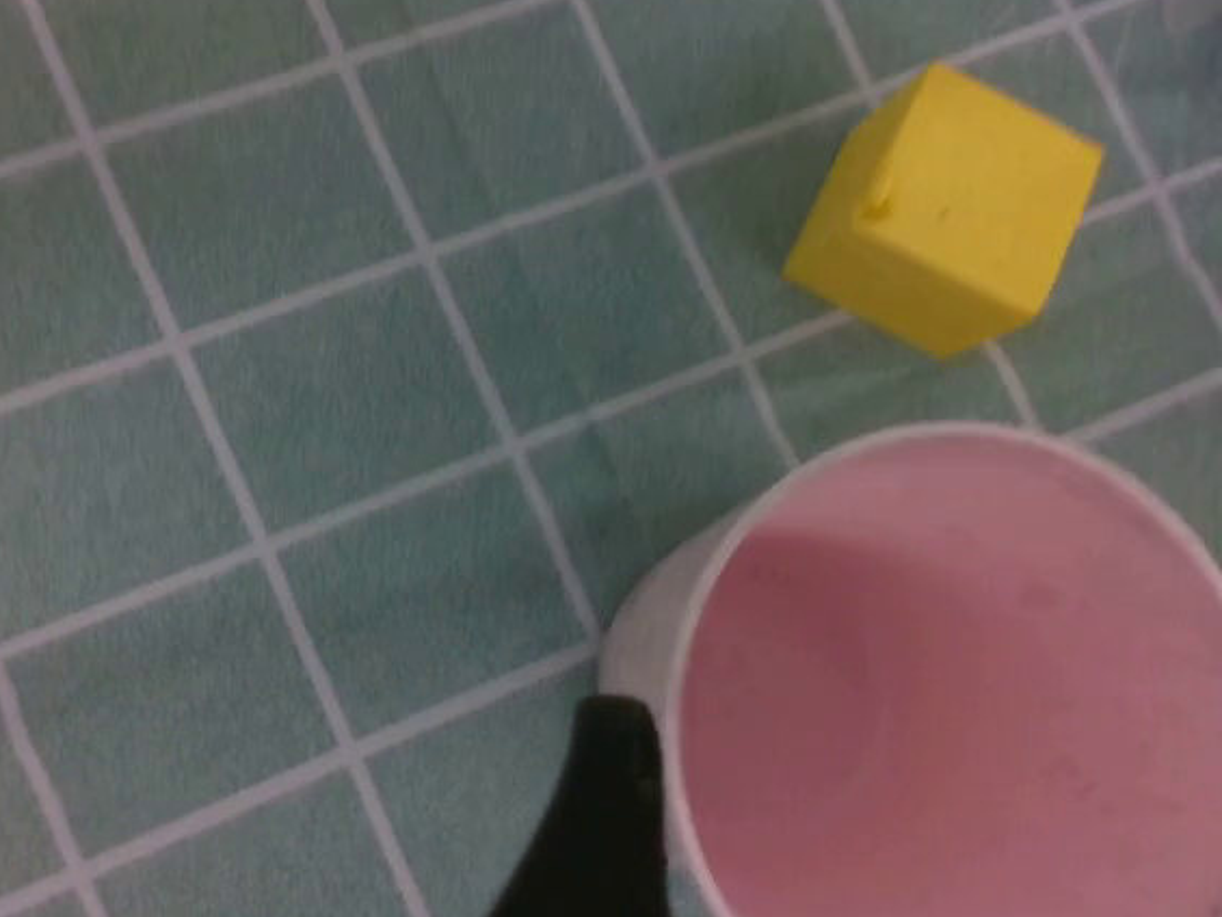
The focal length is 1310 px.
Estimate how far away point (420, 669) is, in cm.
23.9
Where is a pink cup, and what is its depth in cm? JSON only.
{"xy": [926, 675], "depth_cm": 23.1}
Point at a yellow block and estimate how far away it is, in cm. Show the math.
Pixel: (954, 195)
Edges: (890, 333), (1007, 98)
Span in the image = √((1007 − 890)² + (333 − 98)²) = 263 px
Real span ≈ 4.8 cm
Distance = focal length × real span / span in the image = 1310 × 4.8 / 263 = 23.9 cm
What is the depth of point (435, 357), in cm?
25.0
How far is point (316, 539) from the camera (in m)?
0.240
